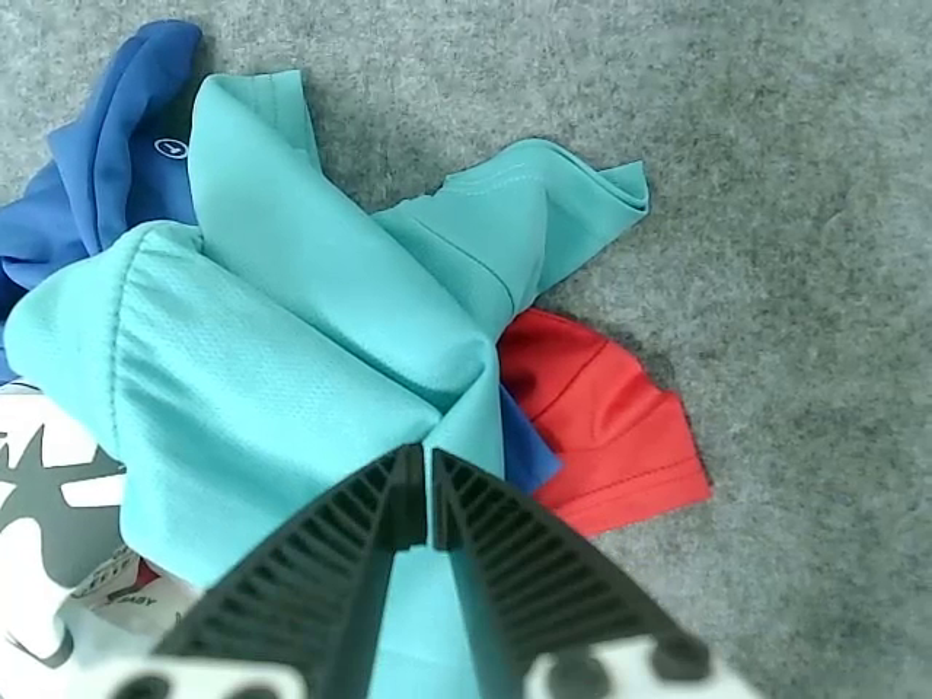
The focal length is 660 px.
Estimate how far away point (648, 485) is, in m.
0.26
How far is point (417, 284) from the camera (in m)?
0.18
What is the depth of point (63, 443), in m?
0.18
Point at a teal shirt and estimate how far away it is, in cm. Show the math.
Position in the image: (251, 353)
Opposite edges: (146, 224), (499, 419)
Size in the image = sqrt((499 - 146)**2 + (419 - 224)**2) = 403 px
Physical size ~ 10.1 cm
Distance from the camera = focal length * physical size / size in the image = 660 * 10.1 / 403 = 16.5 cm
